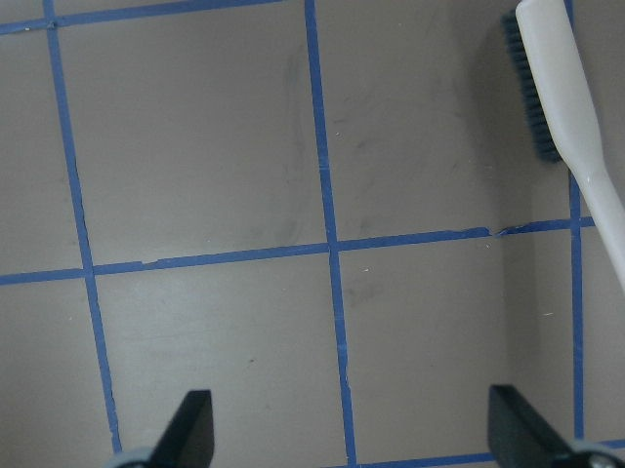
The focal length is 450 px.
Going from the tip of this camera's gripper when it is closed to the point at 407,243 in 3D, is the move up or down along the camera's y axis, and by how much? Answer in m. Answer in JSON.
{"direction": "up", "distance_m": 0.048}

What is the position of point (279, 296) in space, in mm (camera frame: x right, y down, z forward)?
(-39, 66, 454)

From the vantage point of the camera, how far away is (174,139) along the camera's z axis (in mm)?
433

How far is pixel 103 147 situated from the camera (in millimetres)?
434

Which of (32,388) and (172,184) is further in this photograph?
(32,388)

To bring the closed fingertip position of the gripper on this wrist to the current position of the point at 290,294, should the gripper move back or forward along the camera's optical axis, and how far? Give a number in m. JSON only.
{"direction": "forward", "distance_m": 0.294}

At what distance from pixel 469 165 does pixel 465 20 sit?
13.3 centimetres

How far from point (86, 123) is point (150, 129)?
6.2 cm

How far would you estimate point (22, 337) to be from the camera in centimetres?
46.2

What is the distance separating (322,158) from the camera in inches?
17.12

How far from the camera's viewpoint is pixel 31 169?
437 millimetres

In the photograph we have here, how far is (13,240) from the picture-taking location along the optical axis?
448 millimetres

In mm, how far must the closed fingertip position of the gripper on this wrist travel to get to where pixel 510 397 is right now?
54

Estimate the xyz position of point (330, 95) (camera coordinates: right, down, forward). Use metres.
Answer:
(0.012, -0.129, 0.426)

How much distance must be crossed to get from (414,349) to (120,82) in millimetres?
388

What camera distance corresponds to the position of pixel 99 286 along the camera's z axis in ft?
1.489

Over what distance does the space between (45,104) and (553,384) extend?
0.576 m

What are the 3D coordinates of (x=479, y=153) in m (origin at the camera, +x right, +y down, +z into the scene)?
(0.154, -0.074, 0.433)

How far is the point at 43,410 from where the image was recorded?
18.62 inches

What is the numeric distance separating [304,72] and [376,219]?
0.156 metres

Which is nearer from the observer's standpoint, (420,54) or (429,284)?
(420,54)

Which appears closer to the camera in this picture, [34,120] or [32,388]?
[34,120]

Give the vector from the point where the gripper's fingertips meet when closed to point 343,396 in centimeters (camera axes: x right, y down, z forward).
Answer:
(1.5, 11.2, 30.8)

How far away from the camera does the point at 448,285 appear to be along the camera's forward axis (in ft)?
1.478

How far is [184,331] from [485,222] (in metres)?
0.321
